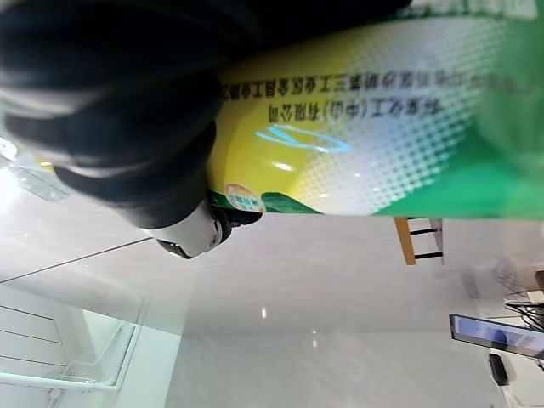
camera distance: the spot at pixel 456,320 less than the spot at pixel 427,126? Write 1 for yes and 0 for no. 0
I need the actual distance from the spot at pixel 456,320 to the spot at pixel 282,195, not the on-screen one. approx 73.2 centimetres
Okay, the spot at pixel 457,368 versus the spot at pixel 382,161: which one's closer to the camera? I'd say the spot at pixel 382,161.
camera to the spot at pixel 411,206 longer than camera to the spot at pixel 282,195? Write 1 for yes and 0 for no. 0
Depth estimate for the spot at pixel 161,160, please. Approximately 7.1 centimetres.
